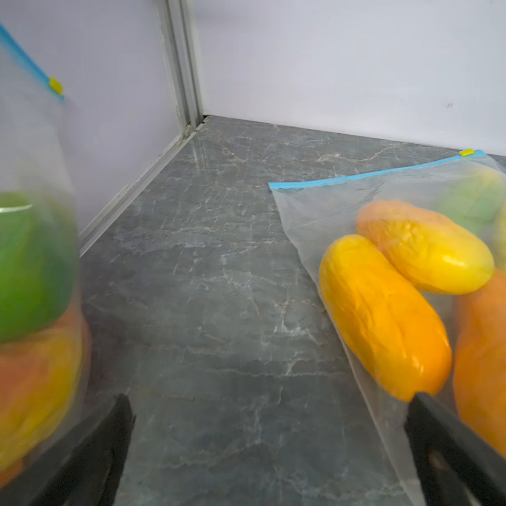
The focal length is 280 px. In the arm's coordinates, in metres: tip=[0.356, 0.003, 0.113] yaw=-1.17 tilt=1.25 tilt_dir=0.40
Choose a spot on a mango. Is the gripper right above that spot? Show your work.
Mango: at (441, 257)
Where the gripper would land: (263, 471)
Gap right in the picture ≈ 0.114 m
Gap up in the picture ≈ 0.095 m
Picture right, in the arm's axes = (cos(yaw), sin(yaw)) = (cos(-1.17), sin(-1.17)) = (0.390, -0.921)
Picture up, in the arm's axes = (-sin(yaw), cos(yaw)) = (0.921, 0.390)
Move = gap right × picture right + gap up × picture up = 0.114 × (0.390, -0.921) + 0.095 × (0.921, 0.390) = (0.132, -0.068) m
New position = tip + move = (0.356, 0.003) + (0.132, -0.068) = (0.488, -0.065) m
Distance to move = √(0.132² + (-0.068)²) = 0.148 m
Lined up (within 0.02 m)? 0.148 ≥ 0.02, so no
